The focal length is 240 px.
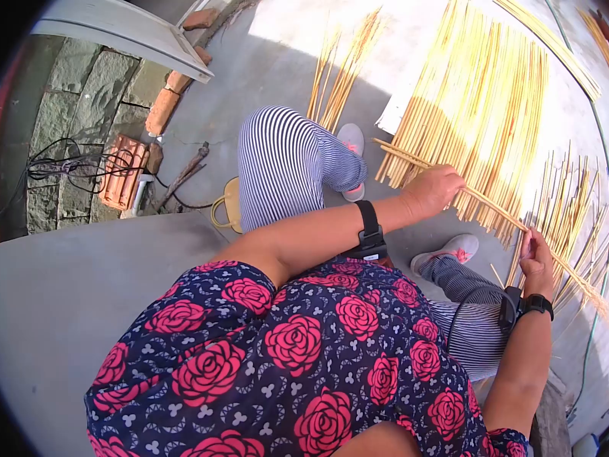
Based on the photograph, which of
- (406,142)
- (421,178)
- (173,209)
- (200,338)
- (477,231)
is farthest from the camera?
(173,209)

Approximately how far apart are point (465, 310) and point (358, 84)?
2.387 feet

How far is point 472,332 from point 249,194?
0.438m

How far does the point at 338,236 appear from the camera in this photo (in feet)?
0.997

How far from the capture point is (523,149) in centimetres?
35.3

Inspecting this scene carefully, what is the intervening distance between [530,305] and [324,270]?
1.167ft

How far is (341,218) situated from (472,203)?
342 mm

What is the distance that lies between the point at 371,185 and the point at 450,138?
0.326 metres

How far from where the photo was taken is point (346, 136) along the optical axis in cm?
67.3

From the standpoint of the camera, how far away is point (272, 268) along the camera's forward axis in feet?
0.870

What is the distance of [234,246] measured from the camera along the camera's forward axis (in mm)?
275

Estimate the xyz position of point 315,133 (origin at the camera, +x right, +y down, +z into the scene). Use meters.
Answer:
(0.017, -0.160, 0.373)

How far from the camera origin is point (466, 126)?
0.393 metres

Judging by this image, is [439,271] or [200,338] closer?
[200,338]

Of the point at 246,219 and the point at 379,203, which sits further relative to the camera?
the point at 246,219

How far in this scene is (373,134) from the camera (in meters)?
0.686

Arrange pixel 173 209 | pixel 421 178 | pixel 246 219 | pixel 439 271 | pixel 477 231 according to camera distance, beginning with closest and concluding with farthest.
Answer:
pixel 421 178, pixel 246 219, pixel 439 271, pixel 477 231, pixel 173 209

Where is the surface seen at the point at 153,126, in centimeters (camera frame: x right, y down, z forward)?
(-72.9, -48.8, 87.4)

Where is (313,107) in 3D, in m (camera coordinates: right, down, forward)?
(0.024, -0.408, 0.718)

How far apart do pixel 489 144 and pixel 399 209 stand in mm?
327

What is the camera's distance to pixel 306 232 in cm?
29.3

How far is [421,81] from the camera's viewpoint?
16.20 inches

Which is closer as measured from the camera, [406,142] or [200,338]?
[200,338]
